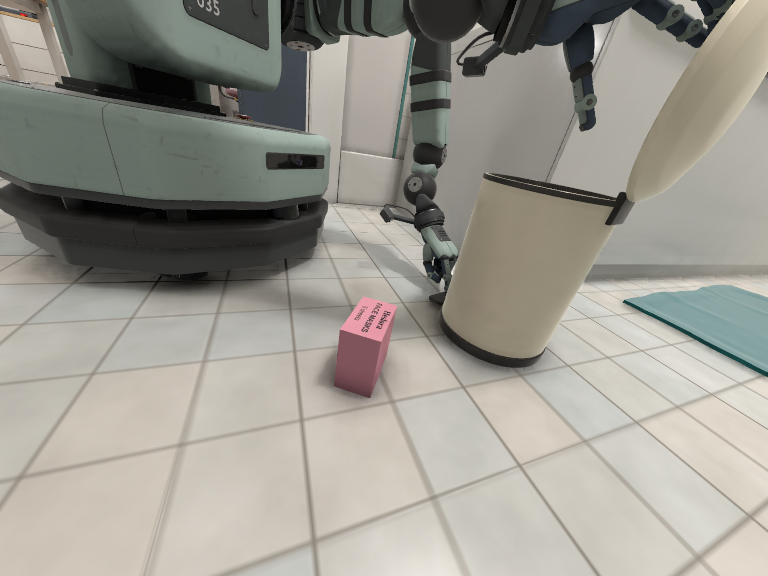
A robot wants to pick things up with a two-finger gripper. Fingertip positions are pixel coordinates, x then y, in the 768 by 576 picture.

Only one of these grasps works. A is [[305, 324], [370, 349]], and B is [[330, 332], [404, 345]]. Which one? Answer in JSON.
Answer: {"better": "B", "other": "finger_hits_object"}

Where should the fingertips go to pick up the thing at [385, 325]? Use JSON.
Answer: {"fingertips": [[336, 326], [401, 351]]}

